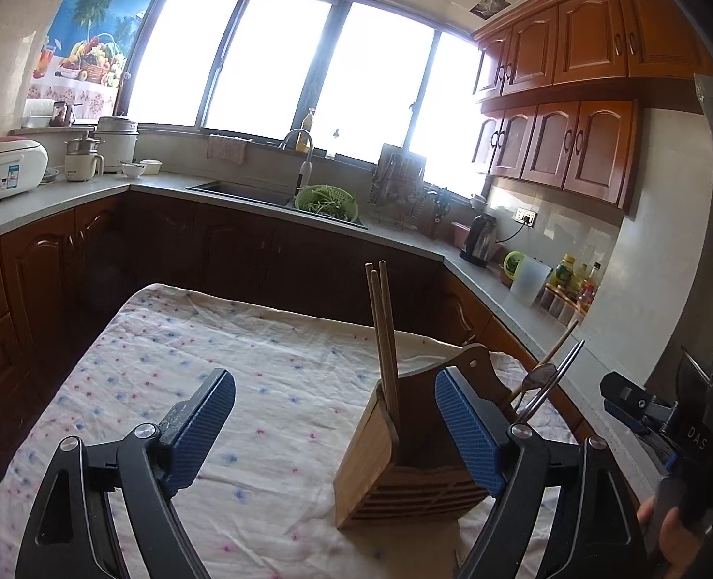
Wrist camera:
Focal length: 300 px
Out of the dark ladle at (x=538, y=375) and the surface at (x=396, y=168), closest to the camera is the dark ladle at (x=538, y=375).
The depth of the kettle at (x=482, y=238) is 51.9 inches.
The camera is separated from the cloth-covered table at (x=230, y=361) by 14.8 inches.
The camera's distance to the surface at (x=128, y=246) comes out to 41.7 inches.
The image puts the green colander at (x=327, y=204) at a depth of 54.7 inches.
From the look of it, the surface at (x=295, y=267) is 47.9 inches from the camera.
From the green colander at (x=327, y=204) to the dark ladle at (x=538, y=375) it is 51.1 inches.
